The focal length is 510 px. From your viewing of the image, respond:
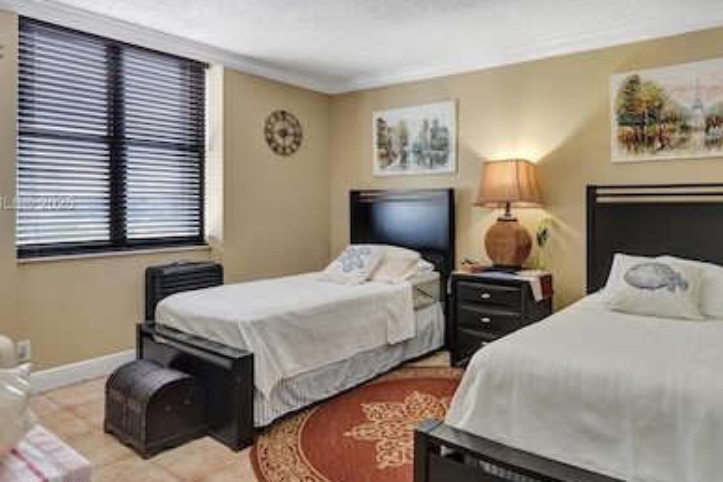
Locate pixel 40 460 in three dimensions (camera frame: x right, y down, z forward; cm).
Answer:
(-55, 38, 100)

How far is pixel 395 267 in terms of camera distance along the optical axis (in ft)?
13.4

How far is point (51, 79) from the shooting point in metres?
3.74

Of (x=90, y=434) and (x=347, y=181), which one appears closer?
(x=90, y=434)

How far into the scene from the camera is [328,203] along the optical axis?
5.45 m

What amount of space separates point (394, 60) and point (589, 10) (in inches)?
71.8

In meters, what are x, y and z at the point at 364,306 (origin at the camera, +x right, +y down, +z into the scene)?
(0.05, 0.43, 3.52)

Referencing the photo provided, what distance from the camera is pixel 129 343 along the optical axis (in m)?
4.19

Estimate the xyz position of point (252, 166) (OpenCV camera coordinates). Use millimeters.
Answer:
(-947, -693, 4728)

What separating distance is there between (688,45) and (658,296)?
187 cm

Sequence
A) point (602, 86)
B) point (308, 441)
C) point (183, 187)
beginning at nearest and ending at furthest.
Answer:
point (308, 441)
point (602, 86)
point (183, 187)

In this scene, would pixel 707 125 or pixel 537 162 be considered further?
pixel 537 162

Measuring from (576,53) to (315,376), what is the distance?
299 centimetres

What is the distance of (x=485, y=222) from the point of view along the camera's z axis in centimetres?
423

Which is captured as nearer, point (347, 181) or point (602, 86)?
point (602, 86)

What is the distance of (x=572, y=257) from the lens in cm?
372

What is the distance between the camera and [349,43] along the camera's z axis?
3.99 metres

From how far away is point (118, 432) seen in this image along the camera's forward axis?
301cm

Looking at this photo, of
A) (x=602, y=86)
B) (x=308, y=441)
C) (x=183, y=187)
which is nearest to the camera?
(x=308, y=441)

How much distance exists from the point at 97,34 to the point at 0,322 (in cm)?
202

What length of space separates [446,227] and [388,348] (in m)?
1.18

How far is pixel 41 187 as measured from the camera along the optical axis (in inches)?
148

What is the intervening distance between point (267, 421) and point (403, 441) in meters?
0.77
